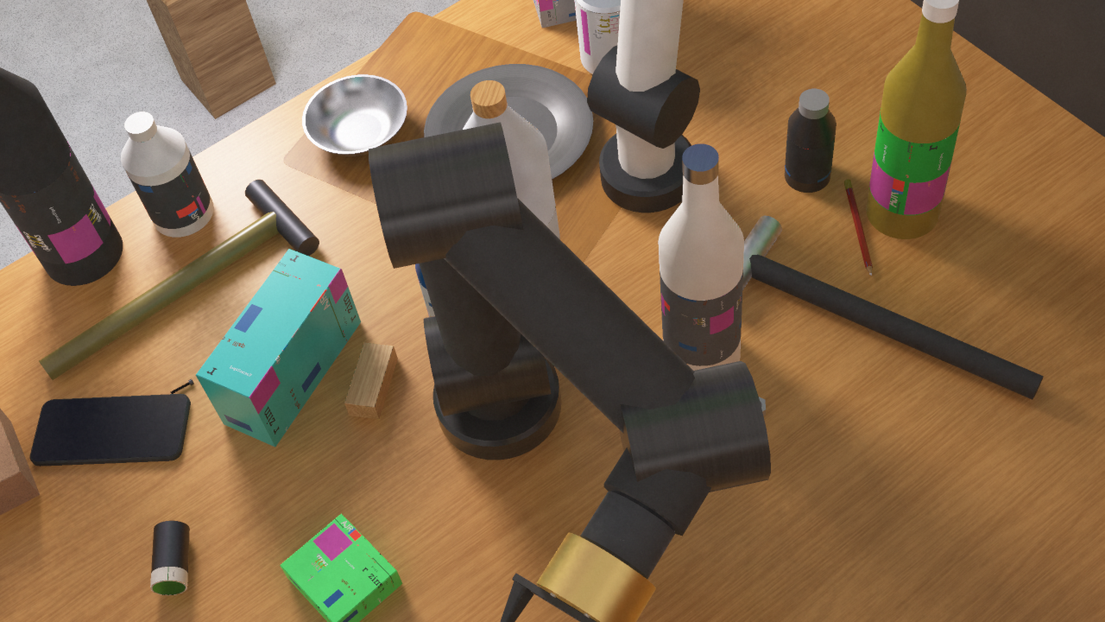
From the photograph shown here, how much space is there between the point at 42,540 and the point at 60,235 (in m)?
0.318

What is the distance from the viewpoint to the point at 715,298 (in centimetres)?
124.9

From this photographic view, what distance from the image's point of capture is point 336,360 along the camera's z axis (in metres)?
1.431

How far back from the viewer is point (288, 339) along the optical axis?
1.334 meters

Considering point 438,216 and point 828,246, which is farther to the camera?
point 828,246

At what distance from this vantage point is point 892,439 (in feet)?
4.336

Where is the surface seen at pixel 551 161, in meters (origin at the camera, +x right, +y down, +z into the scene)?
(-0.001, -0.164, 1.541)

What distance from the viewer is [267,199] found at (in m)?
1.527

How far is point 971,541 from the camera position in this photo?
4.121ft

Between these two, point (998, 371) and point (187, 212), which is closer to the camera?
point (998, 371)

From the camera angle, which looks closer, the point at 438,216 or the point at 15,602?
the point at 438,216

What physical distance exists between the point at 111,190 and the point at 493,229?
6.493 ft

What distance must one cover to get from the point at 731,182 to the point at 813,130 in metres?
0.125

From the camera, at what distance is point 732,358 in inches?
53.21

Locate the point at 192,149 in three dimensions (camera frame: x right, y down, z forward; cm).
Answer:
(-73.6, -33.2, 285.8)

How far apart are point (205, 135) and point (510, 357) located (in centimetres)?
180.4

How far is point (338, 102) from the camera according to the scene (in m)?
1.618
